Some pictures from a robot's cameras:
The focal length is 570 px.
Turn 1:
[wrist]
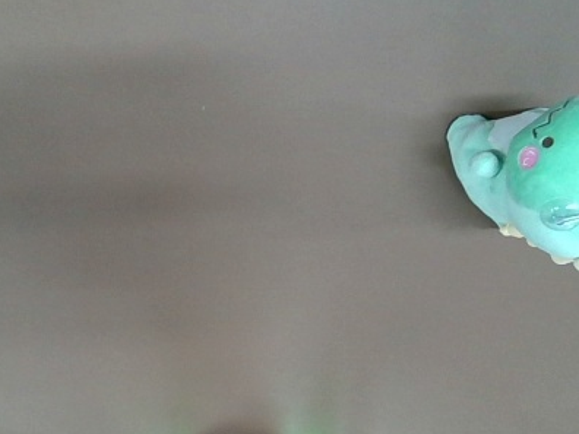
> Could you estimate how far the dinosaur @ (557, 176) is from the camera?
roughly 43.2 cm
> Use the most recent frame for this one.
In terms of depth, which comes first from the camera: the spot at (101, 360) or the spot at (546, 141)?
the spot at (546, 141)
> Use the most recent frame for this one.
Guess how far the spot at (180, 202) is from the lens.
roughly 58.9 cm
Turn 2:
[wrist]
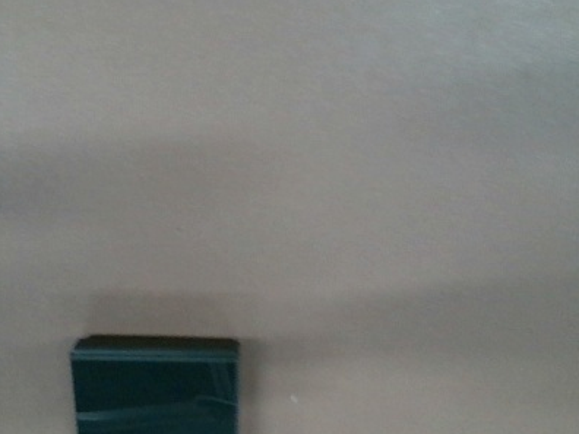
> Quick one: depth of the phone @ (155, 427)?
roughly 23.0 cm
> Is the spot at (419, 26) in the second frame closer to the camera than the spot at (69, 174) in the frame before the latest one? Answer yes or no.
yes
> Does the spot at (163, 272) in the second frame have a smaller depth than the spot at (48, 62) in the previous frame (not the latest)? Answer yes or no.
yes
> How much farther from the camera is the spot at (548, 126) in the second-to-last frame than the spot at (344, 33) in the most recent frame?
22.6 cm
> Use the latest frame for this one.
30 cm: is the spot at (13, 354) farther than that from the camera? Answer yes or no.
no
